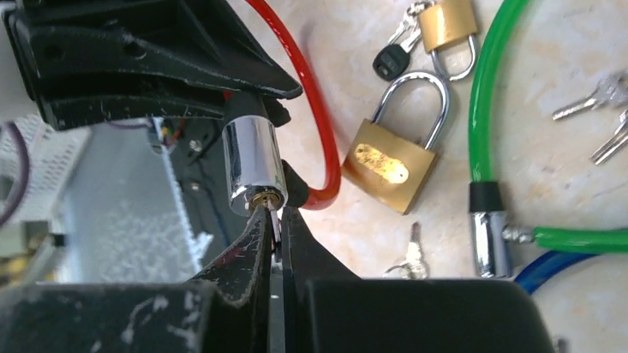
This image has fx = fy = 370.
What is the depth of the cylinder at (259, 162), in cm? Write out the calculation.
Physical span ≈ 2.3 cm
Endpoints: (226, 169), (280, 159)
Apparent span = sqrt((280 - 226)^2 + (169 - 159)^2) = 55 px
Depth = focal length * physical span / apparent span = 370 * 2.3 / 55 = 15.5 cm
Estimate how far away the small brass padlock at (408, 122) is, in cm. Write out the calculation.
Physical span ≈ 9.9 cm
Endpoints: (372, 195), (433, 74)
Apparent span = sqrt((433 - 372)^2 + (195 - 74)^2) = 136 px
Depth = focal length * physical span / apparent span = 370 * 9.9 / 136 = 26.9 cm
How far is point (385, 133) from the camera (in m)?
0.28
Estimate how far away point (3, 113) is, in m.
0.18
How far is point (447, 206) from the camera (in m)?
0.26
